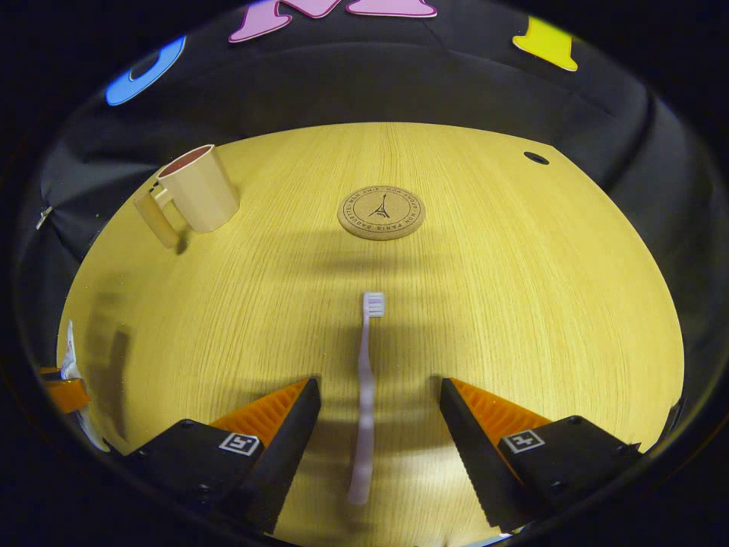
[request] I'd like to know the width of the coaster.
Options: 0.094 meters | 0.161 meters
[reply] 0.094 meters
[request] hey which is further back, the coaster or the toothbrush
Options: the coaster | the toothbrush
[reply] the coaster
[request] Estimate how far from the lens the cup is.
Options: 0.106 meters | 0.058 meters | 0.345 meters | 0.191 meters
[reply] 0.191 meters
